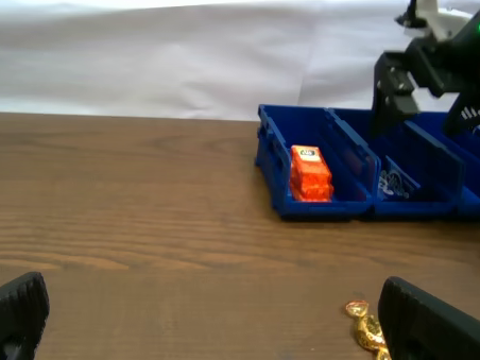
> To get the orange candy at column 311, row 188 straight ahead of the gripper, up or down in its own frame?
down
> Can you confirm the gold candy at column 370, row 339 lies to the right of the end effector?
yes
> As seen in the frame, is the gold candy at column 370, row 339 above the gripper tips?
no
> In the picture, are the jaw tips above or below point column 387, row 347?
above
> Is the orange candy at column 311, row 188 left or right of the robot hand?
right
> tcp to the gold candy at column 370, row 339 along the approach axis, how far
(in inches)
4.6 inches
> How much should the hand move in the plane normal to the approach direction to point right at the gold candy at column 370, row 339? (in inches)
4.8 inches to the right, 6.4 inches down
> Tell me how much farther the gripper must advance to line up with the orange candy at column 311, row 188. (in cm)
29.0 centimetres
